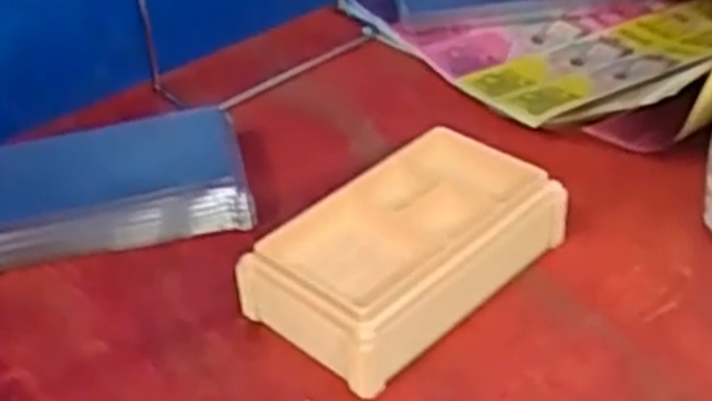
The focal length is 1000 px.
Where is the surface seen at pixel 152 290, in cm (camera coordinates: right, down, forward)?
(-9.8, 4.3, 48.5)

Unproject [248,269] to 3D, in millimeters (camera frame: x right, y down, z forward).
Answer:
(-48, 31, 446)

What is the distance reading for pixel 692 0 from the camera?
0.665 metres

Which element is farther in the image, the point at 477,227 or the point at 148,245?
the point at 148,245

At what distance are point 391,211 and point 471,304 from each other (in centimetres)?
5.8

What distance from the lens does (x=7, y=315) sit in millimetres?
468

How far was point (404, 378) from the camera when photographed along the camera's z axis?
427 millimetres

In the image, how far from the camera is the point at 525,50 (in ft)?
2.196

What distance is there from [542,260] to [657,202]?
8.4cm

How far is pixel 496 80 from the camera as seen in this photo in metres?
0.611

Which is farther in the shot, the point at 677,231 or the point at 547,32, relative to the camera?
the point at 547,32

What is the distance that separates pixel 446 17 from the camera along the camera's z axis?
0.672 m

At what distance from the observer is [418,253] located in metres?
0.442

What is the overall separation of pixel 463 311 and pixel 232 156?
14.6 cm

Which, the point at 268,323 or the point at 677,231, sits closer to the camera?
the point at 268,323

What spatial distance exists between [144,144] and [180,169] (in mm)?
31

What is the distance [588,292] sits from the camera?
469mm

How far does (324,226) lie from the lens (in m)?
0.463

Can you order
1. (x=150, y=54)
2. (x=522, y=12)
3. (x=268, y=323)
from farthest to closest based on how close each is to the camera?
(x=522, y=12)
(x=150, y=54)
(x=268, y=323)

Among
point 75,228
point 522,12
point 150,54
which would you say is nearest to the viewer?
point 75,228

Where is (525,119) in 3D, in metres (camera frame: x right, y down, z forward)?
(0.095, -0.045, 0.563)

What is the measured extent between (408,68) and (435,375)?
272 millimetres

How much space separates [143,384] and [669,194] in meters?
0.287
